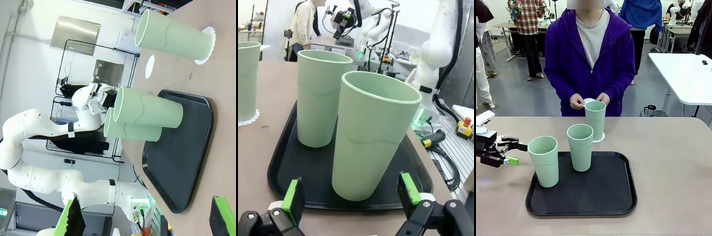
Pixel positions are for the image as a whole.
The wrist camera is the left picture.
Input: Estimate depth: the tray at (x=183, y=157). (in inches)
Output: 20.9 inches.
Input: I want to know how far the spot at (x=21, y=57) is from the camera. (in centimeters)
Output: 399.6 centimeters.
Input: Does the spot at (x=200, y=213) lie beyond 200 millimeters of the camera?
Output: Yes.
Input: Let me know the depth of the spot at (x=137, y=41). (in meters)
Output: 0.517 meters.
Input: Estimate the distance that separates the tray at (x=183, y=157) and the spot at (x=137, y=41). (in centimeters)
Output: 28.1 centimeters.
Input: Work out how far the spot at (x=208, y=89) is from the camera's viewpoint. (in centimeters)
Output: 47.8 centimeters.
